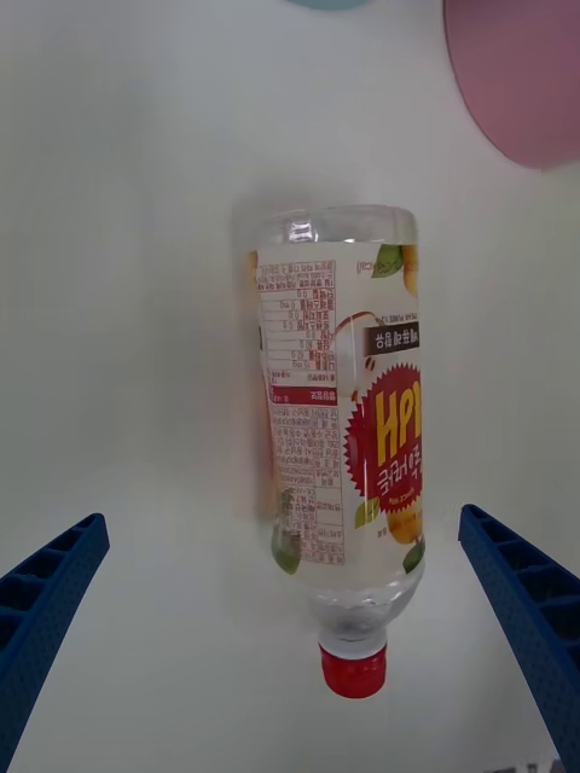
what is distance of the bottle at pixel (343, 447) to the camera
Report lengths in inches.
6.9 inches.
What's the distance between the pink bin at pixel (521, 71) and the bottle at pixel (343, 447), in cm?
20.1 centimeters.
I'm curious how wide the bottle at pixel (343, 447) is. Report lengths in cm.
7.8 centimeters.
